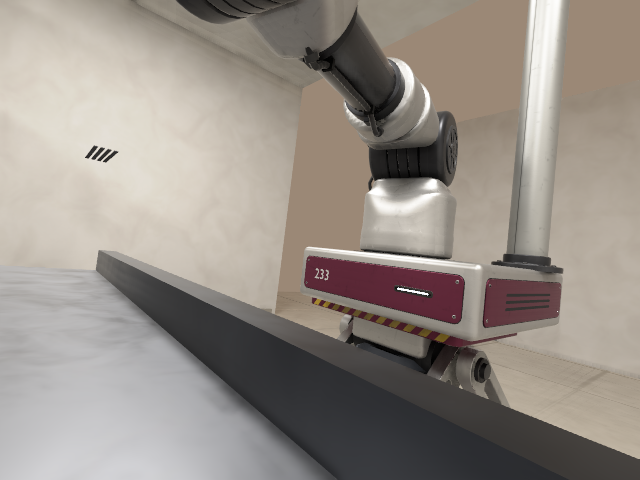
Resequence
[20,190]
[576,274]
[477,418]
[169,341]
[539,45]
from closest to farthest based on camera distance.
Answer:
[477,418] → [169,341] → [539,45] → [20,190] → [576,274]

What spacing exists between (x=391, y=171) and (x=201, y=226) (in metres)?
3.850

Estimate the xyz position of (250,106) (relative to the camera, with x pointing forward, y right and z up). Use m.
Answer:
(4.407, -0.906, 1.741)

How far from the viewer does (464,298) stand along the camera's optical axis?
344mm

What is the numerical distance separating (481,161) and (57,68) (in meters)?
5.417

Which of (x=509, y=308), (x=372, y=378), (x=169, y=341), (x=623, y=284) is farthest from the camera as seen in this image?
(x=623, y=284)

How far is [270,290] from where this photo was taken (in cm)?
472.8

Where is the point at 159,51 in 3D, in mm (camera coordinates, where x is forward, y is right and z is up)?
(3685, -1750, 2056)

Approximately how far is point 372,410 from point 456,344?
32.5 centimetres

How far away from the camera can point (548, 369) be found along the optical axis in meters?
3.604

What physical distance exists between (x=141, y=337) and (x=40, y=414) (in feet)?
0.416

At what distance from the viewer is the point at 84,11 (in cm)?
324.8

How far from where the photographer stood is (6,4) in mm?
2902

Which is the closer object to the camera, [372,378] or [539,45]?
[372,378]

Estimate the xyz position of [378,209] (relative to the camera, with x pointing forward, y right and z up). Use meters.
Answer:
(0.517, 0.089, 0.047)

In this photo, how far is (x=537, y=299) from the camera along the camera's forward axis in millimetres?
439

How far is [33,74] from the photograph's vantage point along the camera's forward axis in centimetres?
303.3

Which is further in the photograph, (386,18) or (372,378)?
(386,18)

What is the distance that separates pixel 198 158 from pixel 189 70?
99.6 cm

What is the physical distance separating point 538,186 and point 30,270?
79.6 cm

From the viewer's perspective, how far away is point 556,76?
474 mm

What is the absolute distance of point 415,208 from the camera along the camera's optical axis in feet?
1.605

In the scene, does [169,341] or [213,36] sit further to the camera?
[213,36]
